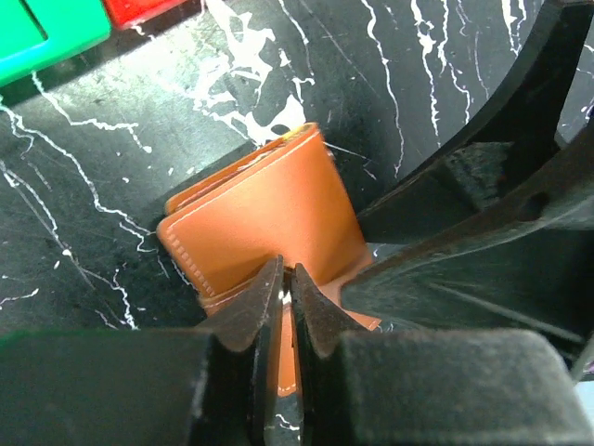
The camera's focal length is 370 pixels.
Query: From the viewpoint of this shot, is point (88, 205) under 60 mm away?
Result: no
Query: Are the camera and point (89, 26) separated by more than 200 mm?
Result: no
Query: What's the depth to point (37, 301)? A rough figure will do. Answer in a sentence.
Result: From the lens, point (37, 301) is about 130 mm away.
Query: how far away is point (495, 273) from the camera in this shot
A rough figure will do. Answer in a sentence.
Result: Point (495, 273) has a depth from the camera of 117 mm.
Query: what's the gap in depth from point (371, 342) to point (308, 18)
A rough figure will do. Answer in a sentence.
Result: From the camera, point (308, 18) is more distant than point (371, 342) by 118 mm.
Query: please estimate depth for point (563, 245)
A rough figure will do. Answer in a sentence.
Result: By my estimate, point (563, 245) is 105 mm from the camera.
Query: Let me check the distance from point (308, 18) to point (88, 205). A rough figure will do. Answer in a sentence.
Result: Point (308, 18) and point (88, 205) are 116 mm apart.
